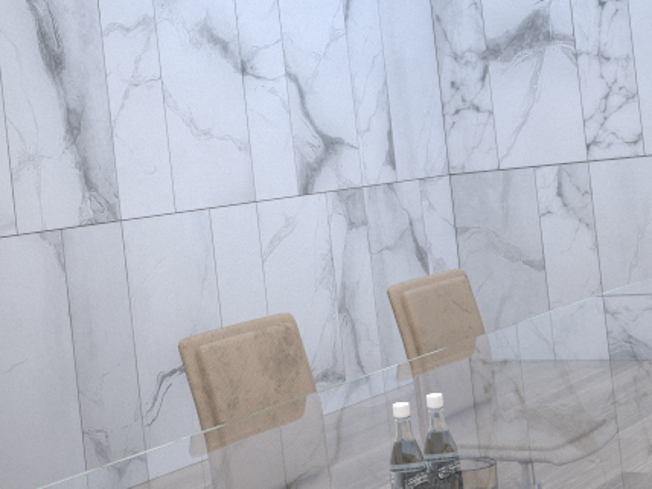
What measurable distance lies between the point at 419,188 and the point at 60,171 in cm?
298

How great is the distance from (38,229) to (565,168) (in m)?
3.60

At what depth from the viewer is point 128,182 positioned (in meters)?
6.47

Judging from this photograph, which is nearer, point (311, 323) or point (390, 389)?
point (390, 389)

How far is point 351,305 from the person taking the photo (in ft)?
25.8

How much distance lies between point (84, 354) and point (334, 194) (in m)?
2.10

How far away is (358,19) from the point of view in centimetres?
808

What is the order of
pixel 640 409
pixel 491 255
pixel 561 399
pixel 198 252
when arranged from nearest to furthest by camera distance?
pixel 640 409
pixel 561 399
pixel 198 252
pixel 491 255

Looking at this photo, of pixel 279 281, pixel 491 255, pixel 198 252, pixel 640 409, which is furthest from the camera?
pixel 491 255

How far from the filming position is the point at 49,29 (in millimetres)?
6115

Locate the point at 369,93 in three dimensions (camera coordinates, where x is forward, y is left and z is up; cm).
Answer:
(813, -26, 91)

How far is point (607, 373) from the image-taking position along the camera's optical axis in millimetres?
3284

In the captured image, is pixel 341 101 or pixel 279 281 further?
pixel 341 101

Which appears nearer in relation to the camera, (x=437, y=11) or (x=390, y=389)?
(x=390, y=389)

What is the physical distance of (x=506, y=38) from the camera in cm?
846

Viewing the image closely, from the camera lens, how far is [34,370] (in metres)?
5.97

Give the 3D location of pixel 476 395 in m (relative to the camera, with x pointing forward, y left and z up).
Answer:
(3.21, -0.36, -0.35)

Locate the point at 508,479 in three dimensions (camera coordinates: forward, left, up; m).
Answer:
(2.39, -0.32, -0.41)

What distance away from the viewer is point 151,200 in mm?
6591

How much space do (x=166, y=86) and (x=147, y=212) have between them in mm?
652

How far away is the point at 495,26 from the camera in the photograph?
8.49 m

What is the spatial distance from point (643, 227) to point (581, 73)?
1013mm

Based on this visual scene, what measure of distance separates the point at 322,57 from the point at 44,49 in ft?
6.87
